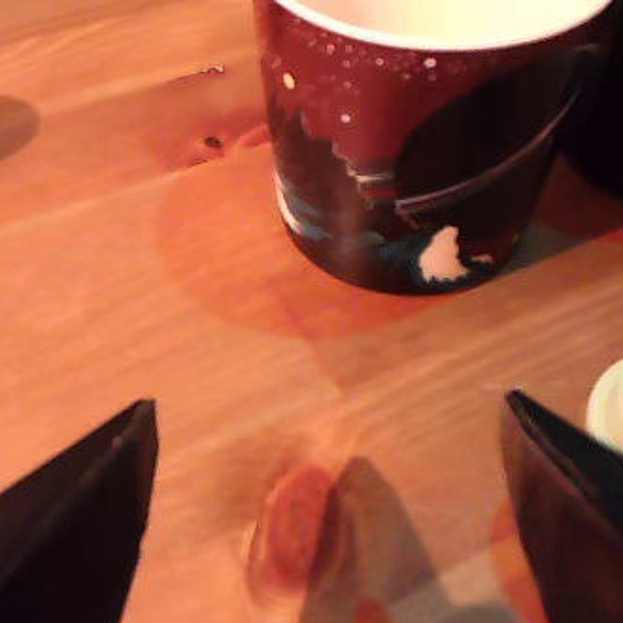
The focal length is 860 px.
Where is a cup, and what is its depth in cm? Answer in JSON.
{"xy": [429, 0], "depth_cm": 23.6}
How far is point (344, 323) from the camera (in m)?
0.215
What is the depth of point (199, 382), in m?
0.202
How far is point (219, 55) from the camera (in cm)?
30.3
